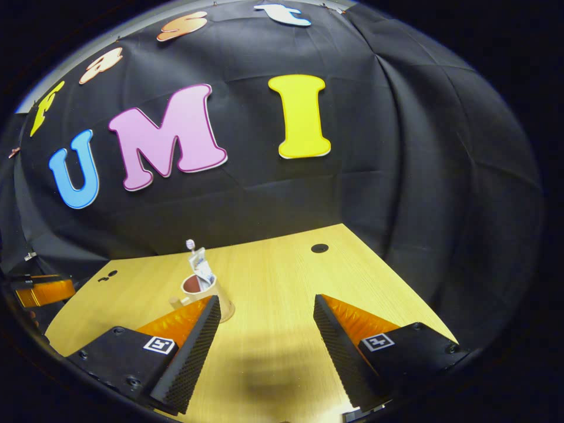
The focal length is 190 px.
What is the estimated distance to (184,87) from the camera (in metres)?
0.388

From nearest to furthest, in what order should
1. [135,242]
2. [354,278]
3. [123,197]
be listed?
[354,278]
[123,197]
[135,242]

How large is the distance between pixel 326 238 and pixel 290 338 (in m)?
0.400

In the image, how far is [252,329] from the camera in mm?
295

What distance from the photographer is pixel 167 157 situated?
47.1cm

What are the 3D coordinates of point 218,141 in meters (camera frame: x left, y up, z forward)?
(0.179, 0.234, 0.493)

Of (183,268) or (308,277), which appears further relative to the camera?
(183,268)

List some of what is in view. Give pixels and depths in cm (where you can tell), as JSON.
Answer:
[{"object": "toothpaste", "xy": [202, 268], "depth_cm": 31.7}, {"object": "toothbrush", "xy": [190, 245]}]

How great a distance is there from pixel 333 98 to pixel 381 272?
0.580m

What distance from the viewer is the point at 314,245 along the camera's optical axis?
58.1 cm

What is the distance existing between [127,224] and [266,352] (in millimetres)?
680

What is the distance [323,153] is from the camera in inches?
22.19

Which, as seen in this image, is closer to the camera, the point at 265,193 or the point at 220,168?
the point at 220,168

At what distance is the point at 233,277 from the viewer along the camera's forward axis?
1.553ft

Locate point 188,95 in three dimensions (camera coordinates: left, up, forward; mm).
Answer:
(256, 393, 404)

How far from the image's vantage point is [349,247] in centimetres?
54.0

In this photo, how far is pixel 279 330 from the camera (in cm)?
28.9

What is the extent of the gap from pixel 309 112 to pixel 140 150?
53.4 centimetres
